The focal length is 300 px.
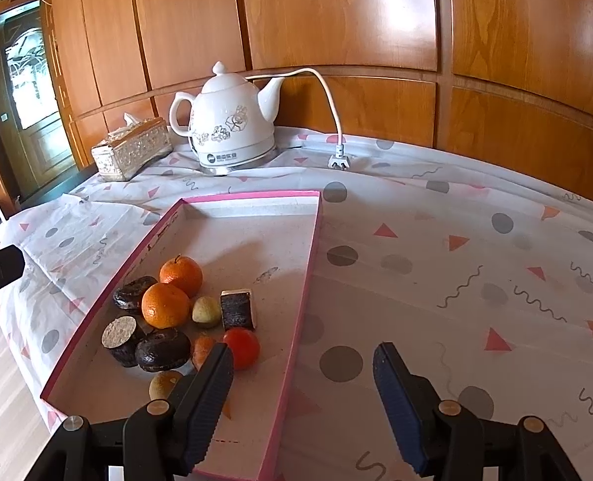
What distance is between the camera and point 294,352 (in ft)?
0.61

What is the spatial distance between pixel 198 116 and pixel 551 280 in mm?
563

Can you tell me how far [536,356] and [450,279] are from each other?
0.11 meters

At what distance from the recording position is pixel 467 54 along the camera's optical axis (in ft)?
1.13

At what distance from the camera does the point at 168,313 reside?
211mm

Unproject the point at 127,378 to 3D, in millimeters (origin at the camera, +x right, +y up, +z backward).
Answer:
(-135, -106, -196)

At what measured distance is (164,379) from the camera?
0.561 feet

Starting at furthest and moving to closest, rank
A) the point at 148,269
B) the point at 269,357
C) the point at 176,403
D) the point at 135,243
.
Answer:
the point at 135,243
the point at 148,269
the point at 269,357
the point at 176,403

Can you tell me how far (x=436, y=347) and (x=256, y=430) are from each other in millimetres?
144

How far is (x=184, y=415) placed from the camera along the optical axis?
6.9 centimetres

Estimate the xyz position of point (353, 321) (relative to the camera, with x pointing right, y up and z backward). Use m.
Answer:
(0.045, -0.064, -0.231)

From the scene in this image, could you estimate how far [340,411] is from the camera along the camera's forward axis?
17.1cm

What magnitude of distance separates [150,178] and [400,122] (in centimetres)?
47.2

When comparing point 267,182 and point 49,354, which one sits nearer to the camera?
point 49,354

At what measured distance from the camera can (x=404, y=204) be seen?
35.9 centimetres

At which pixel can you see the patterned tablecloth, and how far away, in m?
(483, 268), 0.270 m

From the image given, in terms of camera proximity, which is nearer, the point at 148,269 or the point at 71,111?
the point at 148,269

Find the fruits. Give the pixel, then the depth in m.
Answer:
(171, 303), 0.216 m

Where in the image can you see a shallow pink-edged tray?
(305, 278)

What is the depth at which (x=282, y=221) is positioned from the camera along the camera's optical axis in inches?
13.88
